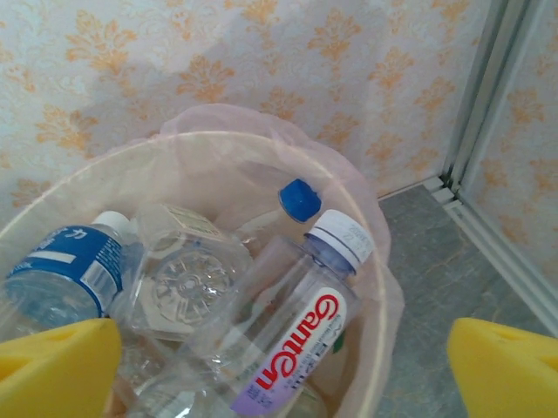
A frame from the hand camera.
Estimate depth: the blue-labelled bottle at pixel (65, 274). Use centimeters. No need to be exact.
21 cm.

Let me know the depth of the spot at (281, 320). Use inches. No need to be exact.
6 in.

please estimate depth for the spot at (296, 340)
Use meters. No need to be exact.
0.14 m.

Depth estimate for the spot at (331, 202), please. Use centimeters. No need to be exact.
23 cm.

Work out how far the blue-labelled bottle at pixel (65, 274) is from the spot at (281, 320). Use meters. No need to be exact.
0.15 m.

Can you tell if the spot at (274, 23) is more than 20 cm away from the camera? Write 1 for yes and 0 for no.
1

